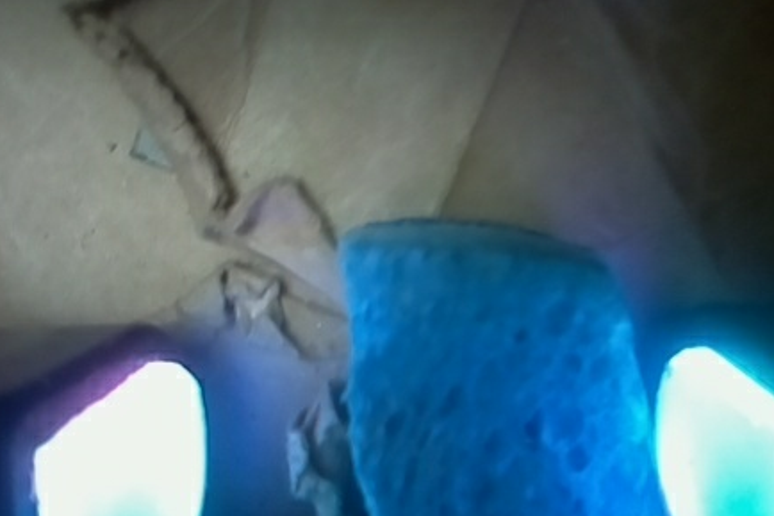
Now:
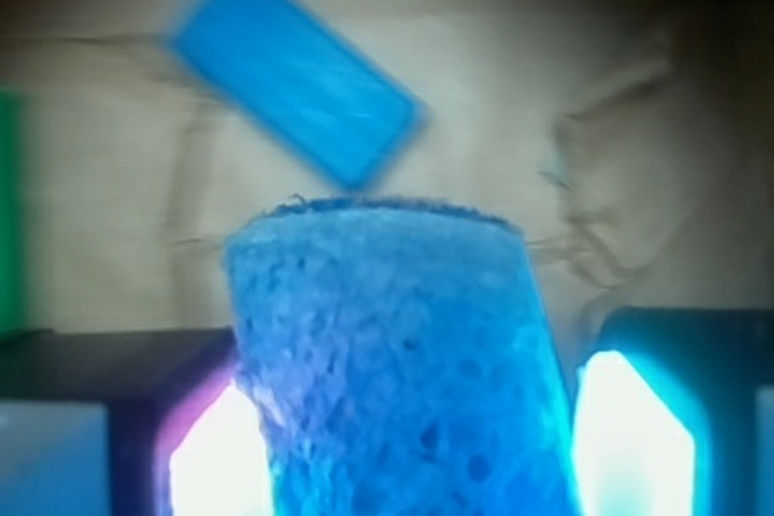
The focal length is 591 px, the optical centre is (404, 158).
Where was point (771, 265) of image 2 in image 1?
[682, 174]
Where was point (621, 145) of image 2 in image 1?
[275, 36]
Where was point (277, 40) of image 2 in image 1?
out of view
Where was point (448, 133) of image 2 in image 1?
out of view
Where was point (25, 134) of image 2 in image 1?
out of view
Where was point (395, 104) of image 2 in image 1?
out of view
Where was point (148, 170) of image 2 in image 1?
out of view
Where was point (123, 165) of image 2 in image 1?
out of view
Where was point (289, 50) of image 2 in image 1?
out of view
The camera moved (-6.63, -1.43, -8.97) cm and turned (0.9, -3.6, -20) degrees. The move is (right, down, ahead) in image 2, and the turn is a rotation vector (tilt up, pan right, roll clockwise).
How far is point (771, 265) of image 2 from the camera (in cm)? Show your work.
Match in image 1: (682, 174)
Lens distortion: too large to triangulate
Estimated depth ≈ 15.9 cm
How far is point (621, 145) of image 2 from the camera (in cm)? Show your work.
Match in image 1: (275, 36)
Lens distortion: small
Without the rotation = (275, 36) rotated by (-0.9, 3.6, 20) degrees = (360, 17)
Disparity in x = 360 - 621 = -261 px
Pixels from centre = 360 - 404 = -44 px
Depth = (focal length * move right - pixels from centre * move ahead) / disparity = (591 * (-6.63) - (-44) * (-8.97)) / (-261) = (-3918.33 - 394.68) / (-261) = -4313.01 / (-261) = 16.5 cm
